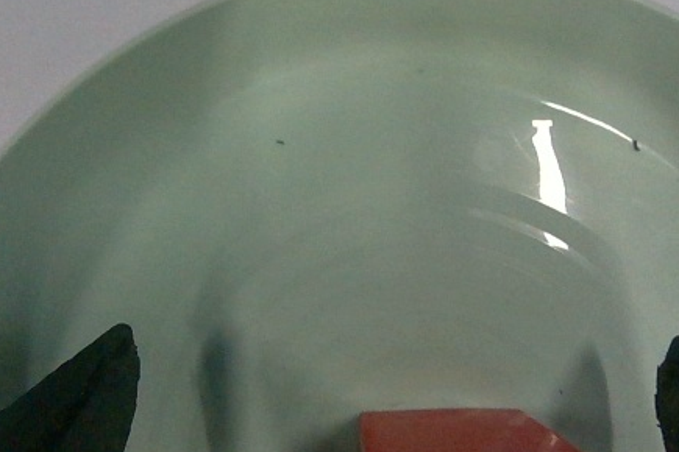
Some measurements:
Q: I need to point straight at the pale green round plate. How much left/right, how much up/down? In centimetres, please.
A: Right 0.7 centimetres and up 1.4 centimetres.
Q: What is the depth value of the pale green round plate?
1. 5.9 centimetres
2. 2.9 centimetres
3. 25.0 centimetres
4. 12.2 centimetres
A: 4. 12.2 centimetres
